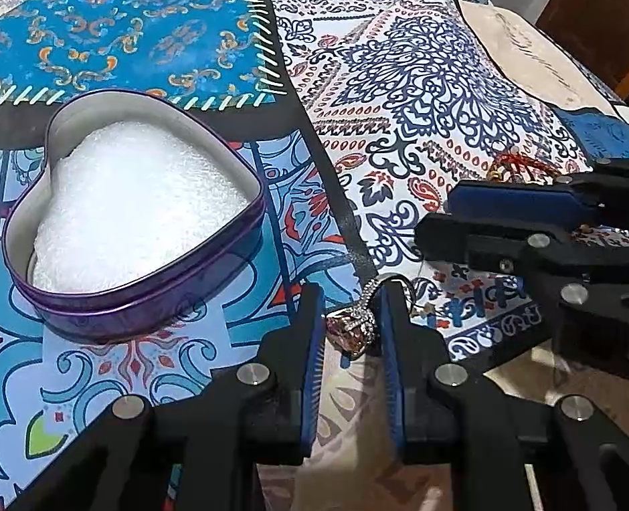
i need the depth for pixel column 526, row 11
A rough figure will do.
Answer:
1788 mm.
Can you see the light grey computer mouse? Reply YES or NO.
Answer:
NO.
Tell me the distance from the camera to pixel column 231, row 316. A rough figure will do.
Answer:
156 mm.
Which one is more in the foreground, the pinkish stone or pixel column 77, row 177?
Answer:
The pinkish stone.
